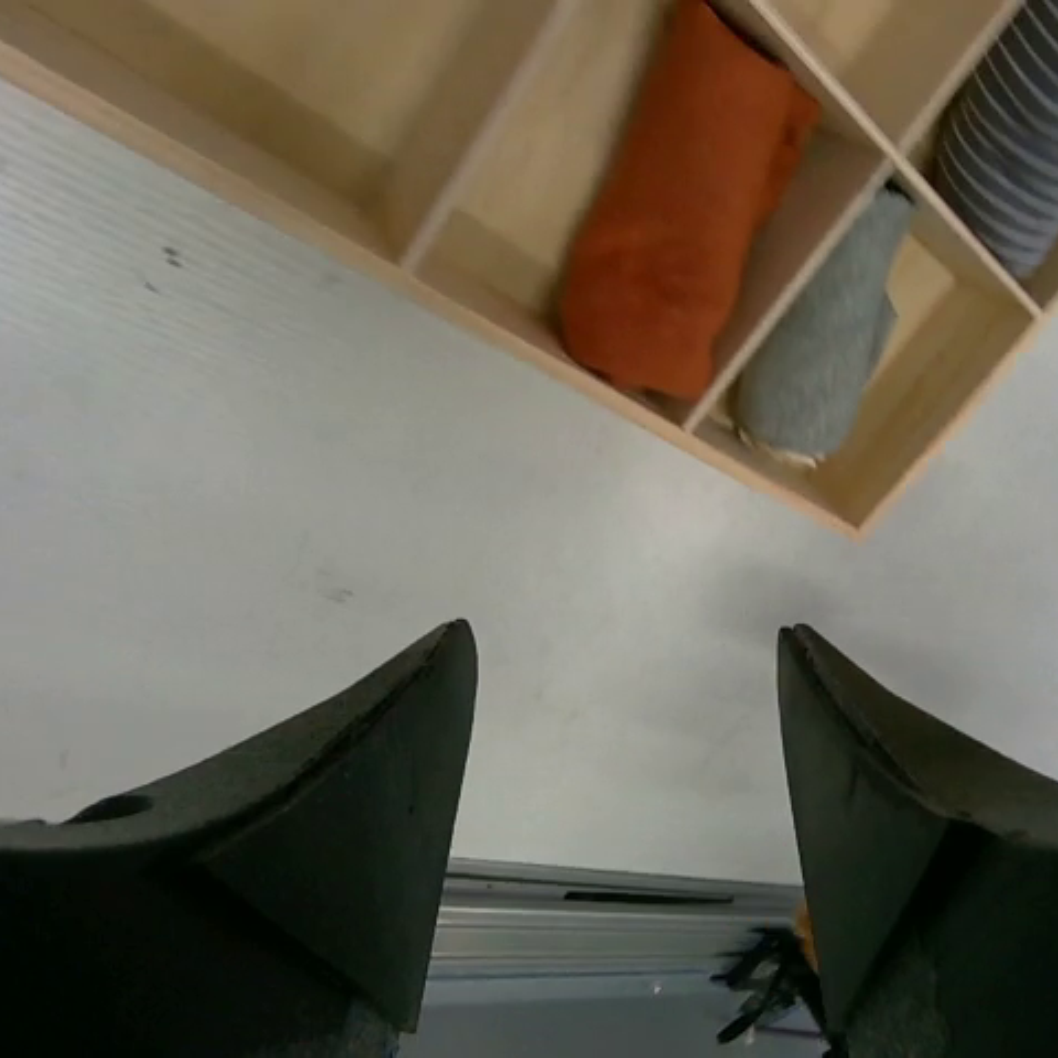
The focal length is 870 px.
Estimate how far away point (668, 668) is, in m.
0.442
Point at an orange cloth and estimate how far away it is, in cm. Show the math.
Position in the image: (724, 120)
Edges: (613, 381), (750, 49)
Size in pixels = sqrt((750 - 613)**2 + (381 - 49)**2) = 359 px
Actual size ~ 10.0 cm
Depth = focal length * actual size / size in pixels = 870 * 10.0 / 359 = 24.2 cm
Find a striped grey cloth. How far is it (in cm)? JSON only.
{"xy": [1032, 131], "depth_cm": 28.0}
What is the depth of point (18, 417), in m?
0.250
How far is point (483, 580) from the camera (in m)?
0.358
